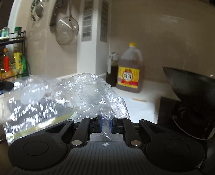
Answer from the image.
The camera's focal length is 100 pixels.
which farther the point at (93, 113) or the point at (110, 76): the point at (110, 76)
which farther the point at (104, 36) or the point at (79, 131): the point at (104, 36)
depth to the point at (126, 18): 0.508 m
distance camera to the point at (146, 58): 0.529 m
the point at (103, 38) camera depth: 0.551 m
